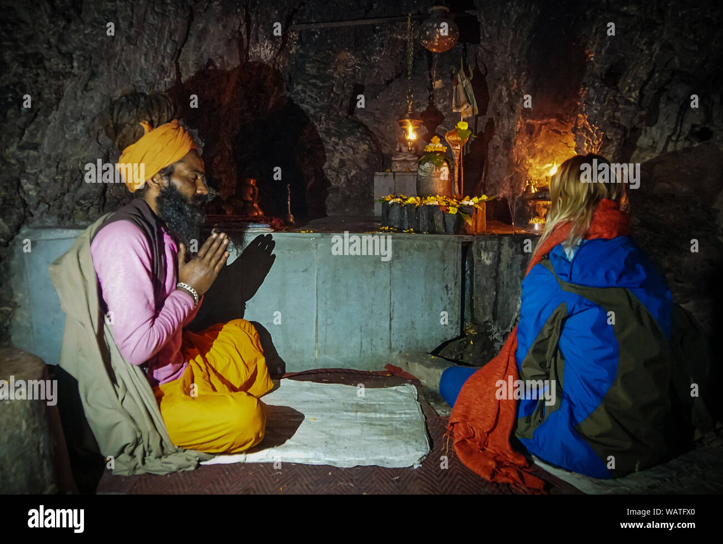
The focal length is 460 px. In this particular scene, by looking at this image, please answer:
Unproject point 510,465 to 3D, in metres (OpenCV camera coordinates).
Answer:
(0.98, 1.28, 3.07)

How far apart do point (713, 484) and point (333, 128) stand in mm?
9228

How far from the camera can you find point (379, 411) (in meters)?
3.92

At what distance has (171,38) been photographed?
5.17 m

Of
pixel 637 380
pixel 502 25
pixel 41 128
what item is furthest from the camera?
pixel 502 25

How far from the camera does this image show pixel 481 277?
5113mm

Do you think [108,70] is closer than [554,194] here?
No

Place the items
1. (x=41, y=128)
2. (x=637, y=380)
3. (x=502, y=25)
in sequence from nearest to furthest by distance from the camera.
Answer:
(x=637, y=380)
(x=41, y=128)
(x=502, y=25)

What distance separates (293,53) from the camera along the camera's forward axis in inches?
391

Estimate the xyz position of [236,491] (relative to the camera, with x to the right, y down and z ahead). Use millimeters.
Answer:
(-767, 1349, 2850)

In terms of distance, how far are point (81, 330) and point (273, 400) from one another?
69.7 inches

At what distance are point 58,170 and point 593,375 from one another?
4796mm

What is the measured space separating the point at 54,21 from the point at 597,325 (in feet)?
16.9

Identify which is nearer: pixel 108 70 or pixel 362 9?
pixel 108 70

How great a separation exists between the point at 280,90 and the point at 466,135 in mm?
4644

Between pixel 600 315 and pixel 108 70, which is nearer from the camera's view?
pixel 600 315

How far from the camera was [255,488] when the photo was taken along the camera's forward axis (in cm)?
289

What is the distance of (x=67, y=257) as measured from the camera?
9.10 feet

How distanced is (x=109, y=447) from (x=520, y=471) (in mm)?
2600

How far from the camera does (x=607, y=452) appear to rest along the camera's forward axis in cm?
289

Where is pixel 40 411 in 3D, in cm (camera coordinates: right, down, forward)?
(-159, 69, 229)

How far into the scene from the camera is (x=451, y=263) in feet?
16.3

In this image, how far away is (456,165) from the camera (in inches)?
290
